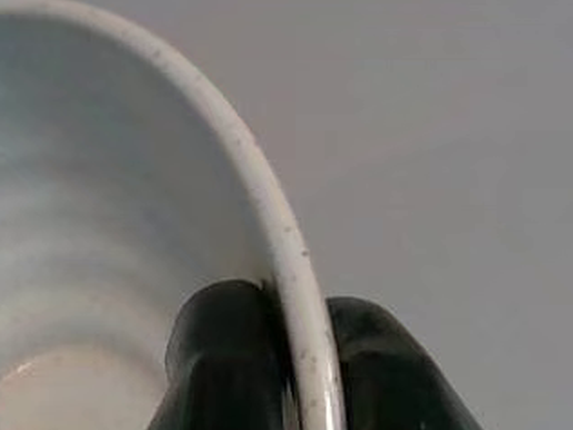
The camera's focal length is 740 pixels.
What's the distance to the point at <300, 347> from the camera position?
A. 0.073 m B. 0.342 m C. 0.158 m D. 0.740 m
A. 0.073 m
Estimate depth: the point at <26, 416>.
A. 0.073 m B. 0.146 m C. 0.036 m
B. 0.146 m
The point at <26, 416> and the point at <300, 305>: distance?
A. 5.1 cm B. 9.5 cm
B. 9.5 cm
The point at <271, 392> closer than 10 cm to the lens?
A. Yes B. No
A. Yes
